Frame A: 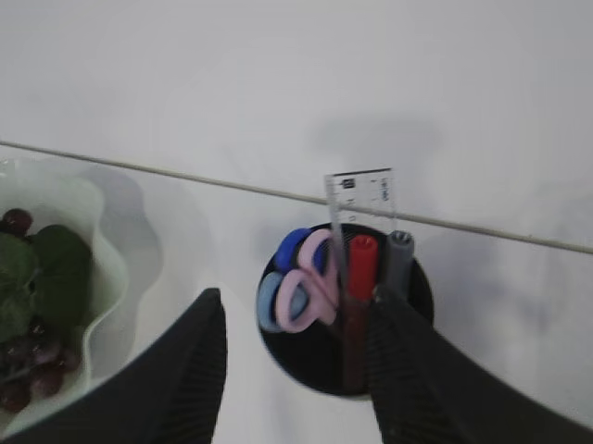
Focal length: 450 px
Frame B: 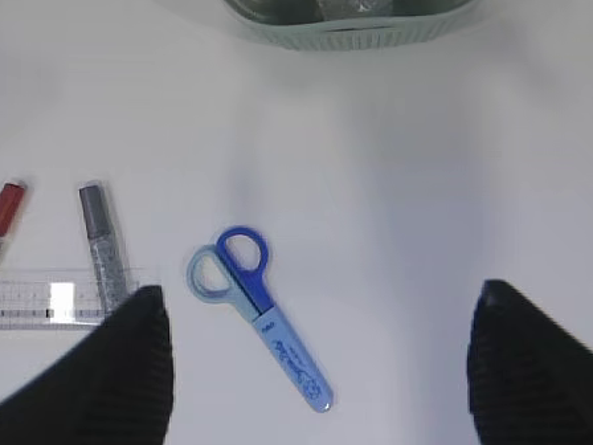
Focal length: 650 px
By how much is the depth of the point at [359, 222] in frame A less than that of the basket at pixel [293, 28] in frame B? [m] 0.107
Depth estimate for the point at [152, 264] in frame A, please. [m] 0.354
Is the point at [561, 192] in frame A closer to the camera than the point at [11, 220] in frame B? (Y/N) Y
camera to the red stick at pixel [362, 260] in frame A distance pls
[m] 0.206
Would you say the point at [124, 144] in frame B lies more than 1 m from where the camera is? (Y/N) N
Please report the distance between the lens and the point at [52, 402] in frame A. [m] 0.283
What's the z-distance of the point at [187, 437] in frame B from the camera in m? 0.419
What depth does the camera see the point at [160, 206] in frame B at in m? 0.422
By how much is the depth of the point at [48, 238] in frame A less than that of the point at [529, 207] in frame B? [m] 0.073
